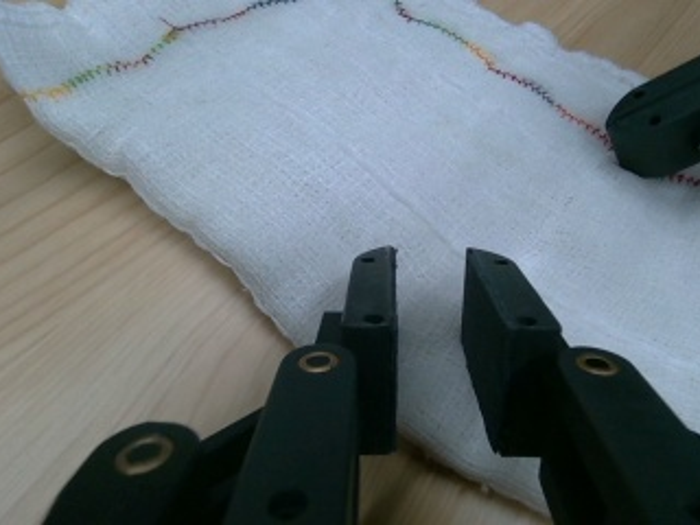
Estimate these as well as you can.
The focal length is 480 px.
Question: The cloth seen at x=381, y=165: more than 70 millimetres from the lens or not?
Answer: yes

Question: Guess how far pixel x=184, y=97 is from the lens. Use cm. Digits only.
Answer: 13.6

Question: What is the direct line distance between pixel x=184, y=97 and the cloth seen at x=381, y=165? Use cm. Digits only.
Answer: 5.8

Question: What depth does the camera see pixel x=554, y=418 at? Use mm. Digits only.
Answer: 68

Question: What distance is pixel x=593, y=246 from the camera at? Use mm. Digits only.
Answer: 126

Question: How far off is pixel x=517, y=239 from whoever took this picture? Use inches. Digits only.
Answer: 4.8

